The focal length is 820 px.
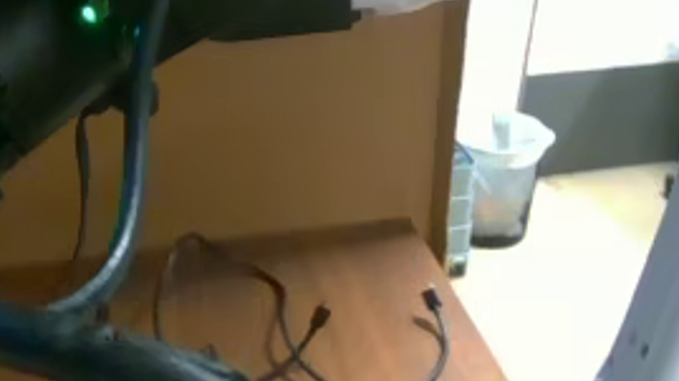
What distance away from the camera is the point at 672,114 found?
297.6cm

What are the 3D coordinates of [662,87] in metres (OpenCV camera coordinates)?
(1.168, -0.374, 2.913)

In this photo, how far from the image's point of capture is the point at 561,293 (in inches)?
90.80

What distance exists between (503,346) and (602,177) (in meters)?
1.106

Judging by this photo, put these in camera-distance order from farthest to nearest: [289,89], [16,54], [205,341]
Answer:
[289,89] > [205,341] > [16,54]

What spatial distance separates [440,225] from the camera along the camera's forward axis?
0.989 meters

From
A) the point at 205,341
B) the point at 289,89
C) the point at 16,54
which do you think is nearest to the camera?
the point at 16,54

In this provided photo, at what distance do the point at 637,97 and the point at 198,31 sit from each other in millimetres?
2904

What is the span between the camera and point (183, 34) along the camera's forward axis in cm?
24.9

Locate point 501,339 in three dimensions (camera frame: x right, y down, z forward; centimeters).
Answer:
(42.4, 39.0, 213.3)

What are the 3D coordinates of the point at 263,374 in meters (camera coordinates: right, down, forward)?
(-0.068, 0.167, 0.749)

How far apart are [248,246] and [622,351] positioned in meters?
0.584

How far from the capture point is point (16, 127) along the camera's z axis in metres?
0.250

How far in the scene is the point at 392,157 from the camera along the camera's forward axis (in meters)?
0.952

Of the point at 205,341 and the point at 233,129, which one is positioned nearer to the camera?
the point at 205,341

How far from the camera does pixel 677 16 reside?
112.21 inches

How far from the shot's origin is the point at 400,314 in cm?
82.4

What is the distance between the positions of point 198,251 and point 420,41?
34.2 centimetres

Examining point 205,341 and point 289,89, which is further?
point 289,89

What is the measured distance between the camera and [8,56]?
244 millimetres

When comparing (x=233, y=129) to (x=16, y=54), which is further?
(x=233, y=129)

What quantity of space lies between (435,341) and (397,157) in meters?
0.250

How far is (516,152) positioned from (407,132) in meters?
1.525
